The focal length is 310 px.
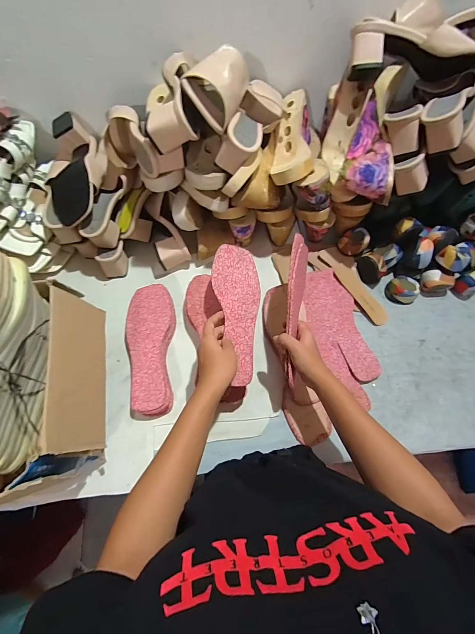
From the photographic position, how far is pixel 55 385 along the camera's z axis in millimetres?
409

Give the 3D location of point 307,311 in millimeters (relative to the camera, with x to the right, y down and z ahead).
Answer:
(142, -11, 631)

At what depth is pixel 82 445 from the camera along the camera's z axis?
437 millimetres

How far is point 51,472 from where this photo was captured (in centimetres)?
41.0

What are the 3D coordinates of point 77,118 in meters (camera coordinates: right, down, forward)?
(-0.324, -0.401, 0.632)

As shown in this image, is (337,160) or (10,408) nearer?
(10,408)

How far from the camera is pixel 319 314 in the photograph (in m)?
0.63

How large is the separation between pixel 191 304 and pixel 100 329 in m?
0.17

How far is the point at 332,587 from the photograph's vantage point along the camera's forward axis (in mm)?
177

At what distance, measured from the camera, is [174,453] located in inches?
14.52

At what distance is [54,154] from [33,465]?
63.1cm

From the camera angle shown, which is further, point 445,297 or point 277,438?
point 445,297

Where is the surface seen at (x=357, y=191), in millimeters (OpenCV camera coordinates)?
(211, -220, 547)

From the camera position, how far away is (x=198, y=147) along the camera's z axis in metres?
0.57

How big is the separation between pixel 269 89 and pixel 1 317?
2.000 ft

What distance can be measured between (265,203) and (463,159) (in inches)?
13.91

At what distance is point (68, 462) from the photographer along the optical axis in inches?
17.28

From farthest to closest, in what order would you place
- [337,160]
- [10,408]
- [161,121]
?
1. [337,160]
2. [161,121]
3. [10,408]

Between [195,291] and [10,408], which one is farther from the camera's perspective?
[195,291]

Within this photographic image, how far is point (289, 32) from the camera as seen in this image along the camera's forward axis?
1.804 ft

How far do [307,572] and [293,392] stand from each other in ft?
1.25

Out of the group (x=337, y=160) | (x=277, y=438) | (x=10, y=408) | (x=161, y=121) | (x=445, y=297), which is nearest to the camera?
(x=10, y=408)

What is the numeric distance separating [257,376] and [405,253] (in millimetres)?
397
